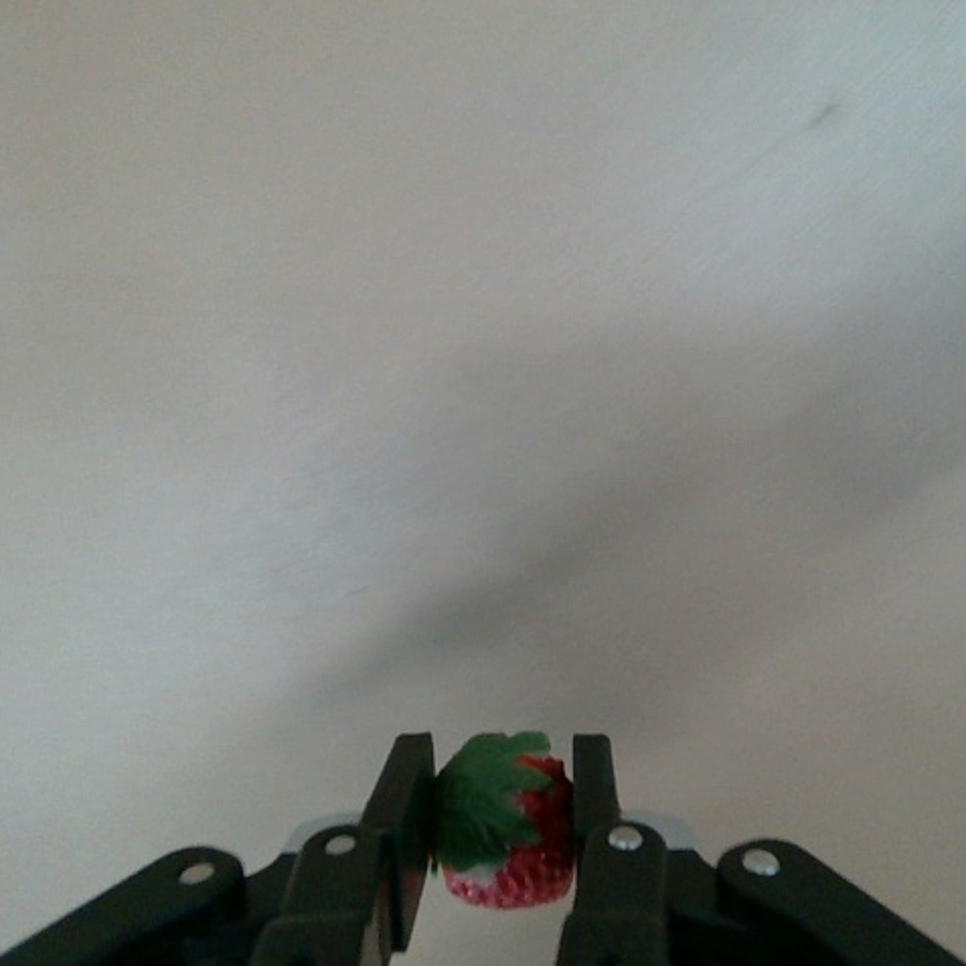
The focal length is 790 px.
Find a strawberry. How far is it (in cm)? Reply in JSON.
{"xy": [505, 845], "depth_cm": 14.0}
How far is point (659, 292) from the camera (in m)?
0.250
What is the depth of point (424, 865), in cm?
14.5
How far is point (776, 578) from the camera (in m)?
0.266
